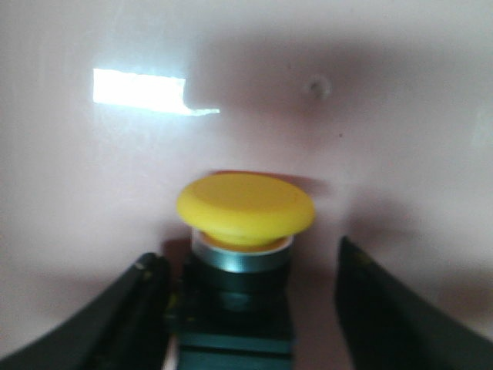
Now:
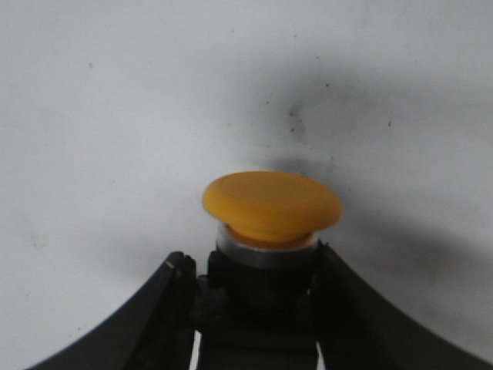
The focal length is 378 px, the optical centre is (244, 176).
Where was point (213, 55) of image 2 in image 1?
out of view
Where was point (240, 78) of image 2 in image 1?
out of view
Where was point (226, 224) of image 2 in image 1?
moved
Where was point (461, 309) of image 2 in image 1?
out of view
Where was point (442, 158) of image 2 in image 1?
out of view
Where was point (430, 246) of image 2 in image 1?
out of view
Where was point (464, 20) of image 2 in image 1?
out of view
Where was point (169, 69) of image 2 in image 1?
out of view
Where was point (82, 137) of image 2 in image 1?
out of view
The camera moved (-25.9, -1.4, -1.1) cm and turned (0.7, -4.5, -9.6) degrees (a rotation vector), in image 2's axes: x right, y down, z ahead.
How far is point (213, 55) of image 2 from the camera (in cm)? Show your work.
Match in image 1: out of view, so can't triangulate
Estimated depth ≈ 16.2 cm
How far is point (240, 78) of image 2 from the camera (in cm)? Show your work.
Match in image 1: out of view, so can't triangulate
Estimated depth ≈ 16.3 cm
